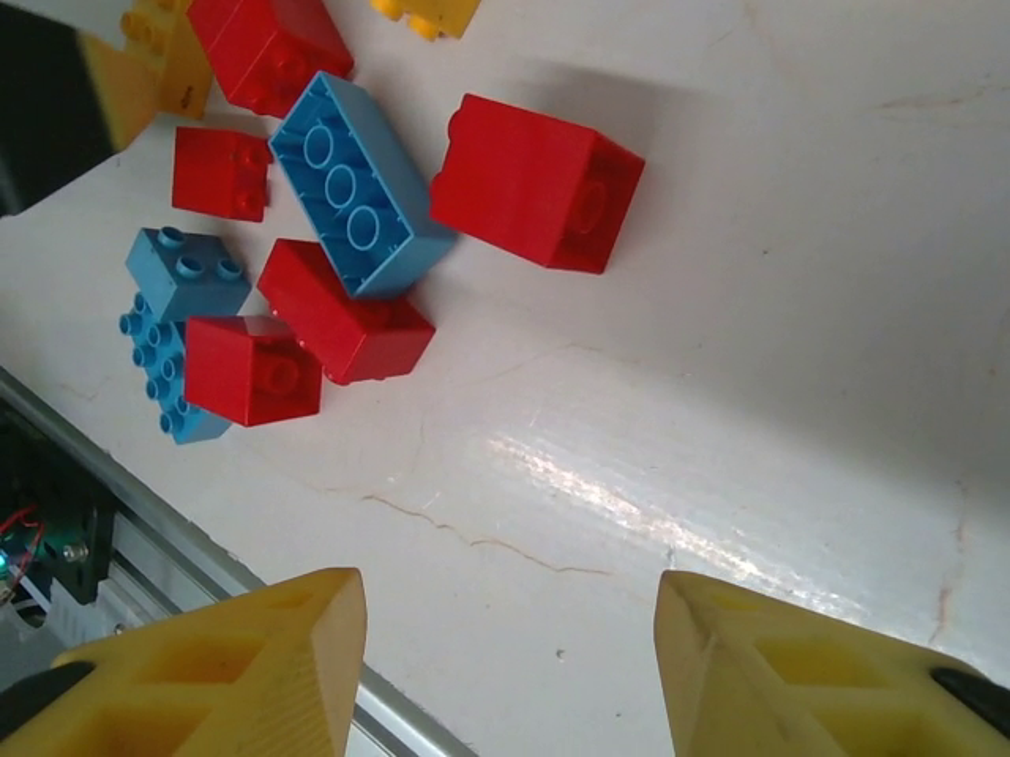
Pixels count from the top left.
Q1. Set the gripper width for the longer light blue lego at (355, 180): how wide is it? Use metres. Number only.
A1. 0.037

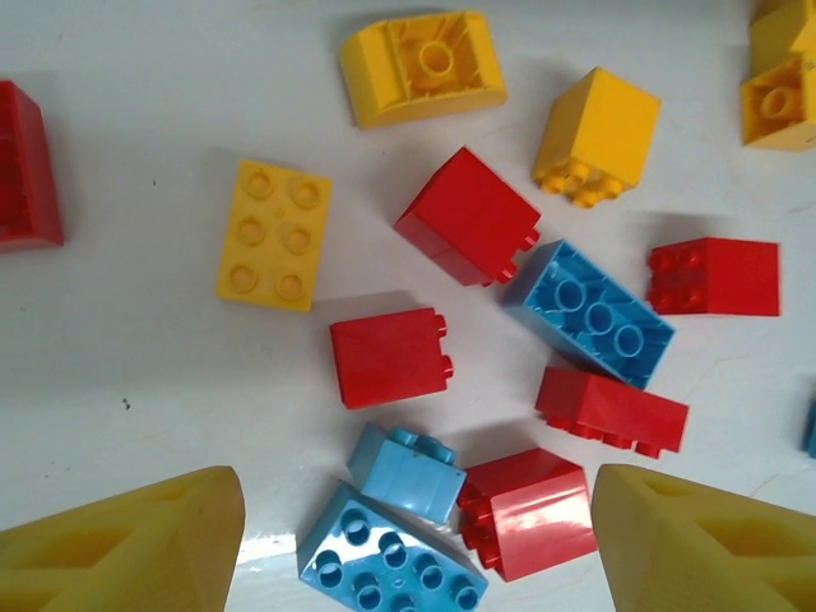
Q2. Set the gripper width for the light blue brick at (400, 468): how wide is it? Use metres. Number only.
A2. 0.040

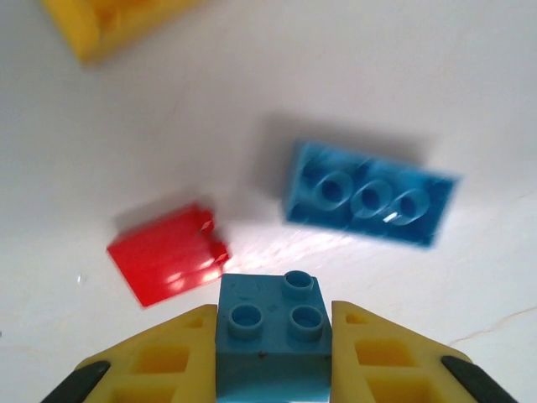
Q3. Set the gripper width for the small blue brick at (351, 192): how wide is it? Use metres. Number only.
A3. 0.030

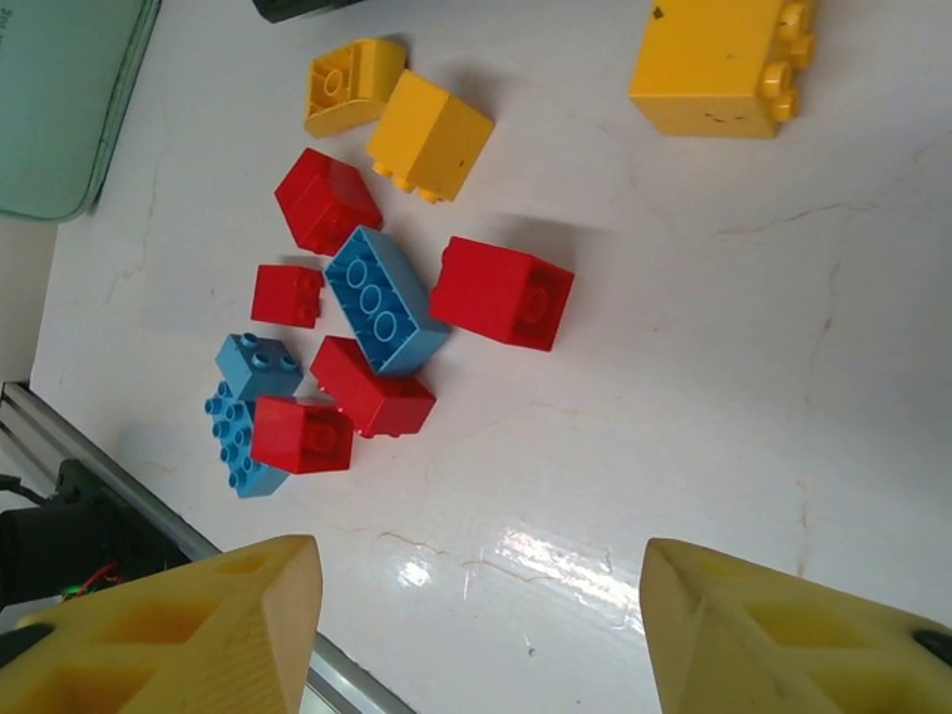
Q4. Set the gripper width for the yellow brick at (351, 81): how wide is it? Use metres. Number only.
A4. 0.037

